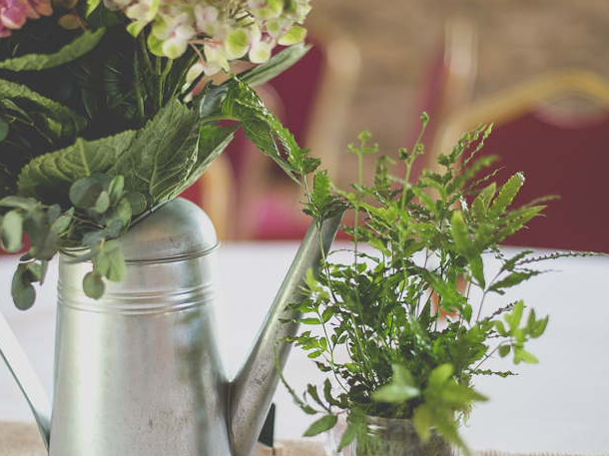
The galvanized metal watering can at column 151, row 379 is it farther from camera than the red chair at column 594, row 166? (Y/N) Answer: N.
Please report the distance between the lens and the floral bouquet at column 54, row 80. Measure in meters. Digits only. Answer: 0.79
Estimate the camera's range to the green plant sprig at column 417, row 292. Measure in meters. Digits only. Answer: 0.82
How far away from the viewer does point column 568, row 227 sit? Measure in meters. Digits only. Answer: 1.90
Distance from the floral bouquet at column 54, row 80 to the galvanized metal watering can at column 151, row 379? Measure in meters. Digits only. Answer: 0.22
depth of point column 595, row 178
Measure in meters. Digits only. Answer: 1.89
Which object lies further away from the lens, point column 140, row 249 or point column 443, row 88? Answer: point column 443, row 88
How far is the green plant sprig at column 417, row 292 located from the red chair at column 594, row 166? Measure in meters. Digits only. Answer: 1.18
